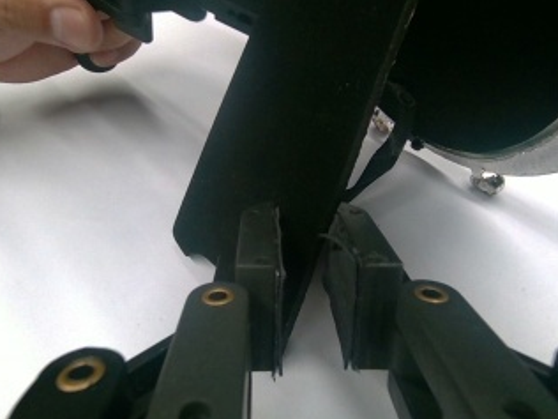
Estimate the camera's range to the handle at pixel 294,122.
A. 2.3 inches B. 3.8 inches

B

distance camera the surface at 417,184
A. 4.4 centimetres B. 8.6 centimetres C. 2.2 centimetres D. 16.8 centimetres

D

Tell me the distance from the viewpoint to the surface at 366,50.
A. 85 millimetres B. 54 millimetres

A

